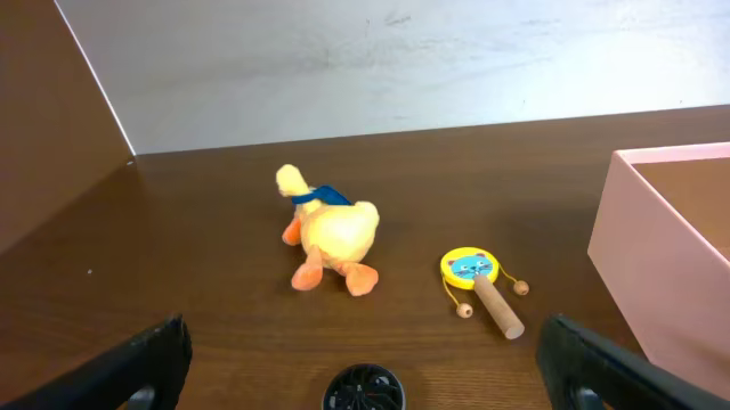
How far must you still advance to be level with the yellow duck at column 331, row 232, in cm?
~21.8 cm
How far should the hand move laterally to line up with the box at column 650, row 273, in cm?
18.6 cm to the right
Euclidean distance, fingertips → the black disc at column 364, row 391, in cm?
~16.2 cm
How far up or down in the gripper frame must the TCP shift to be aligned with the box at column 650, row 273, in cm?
7.3 cm down
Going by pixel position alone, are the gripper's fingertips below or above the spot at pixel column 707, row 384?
above
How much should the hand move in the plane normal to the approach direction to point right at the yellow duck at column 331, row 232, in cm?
3.2 cm to the left, 9.6 cm down
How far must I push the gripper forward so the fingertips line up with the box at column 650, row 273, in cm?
~12.6 cm
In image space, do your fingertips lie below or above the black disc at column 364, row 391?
above
